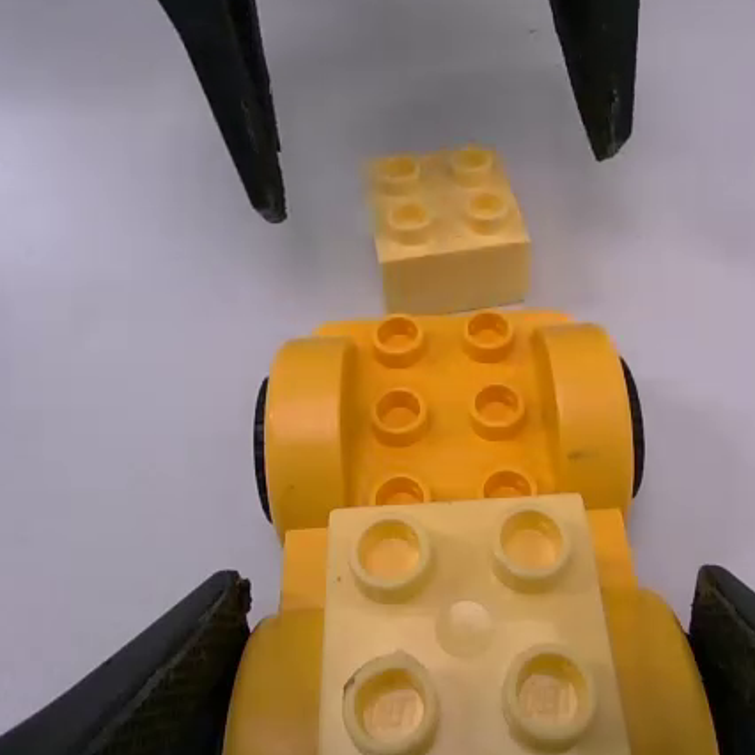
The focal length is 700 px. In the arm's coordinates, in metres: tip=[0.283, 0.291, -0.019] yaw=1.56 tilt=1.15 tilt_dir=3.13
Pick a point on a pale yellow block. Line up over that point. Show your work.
Pale yellow block: pixel (463, 626)
Going straight down, the gripper lands at: (475, 611)
Error right in the picture ≈ -0.002 m
Error up in the picture ≈ -0.008 m
Picture right, in the arm's axes = (cos(yaw), sin(yaw)) = (cos(1.56), sin(1.56)) = (0.011, 1.000)
Picture up, in the arm's axes = (-sin(yaw), cos(yaw)) = (-1.000, 0.011)
Move = error right × picture right + error up × picture up = -0.002 × (0.011, 1.000) + (-0.008) × (-1.000, 0.011) = (0.008, -0.002) m
New position = tip + move = (0.283, 0.291) + (0.008, -0.002) = (0.291, 0.289) m
Length of the move = √(0.008² + (-0.002)²) = 0.008 m
Lined up before moving (within 0.02 m)? 0.008 < 0.02, so yes
